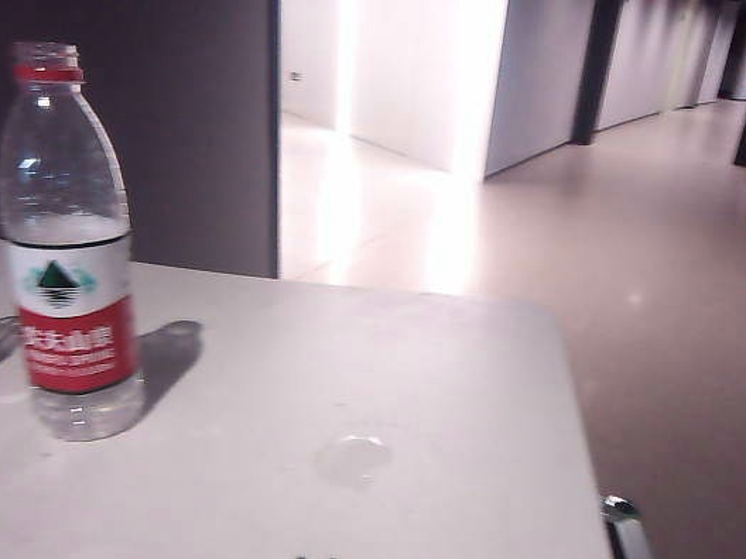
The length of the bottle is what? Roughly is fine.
23 centimetres

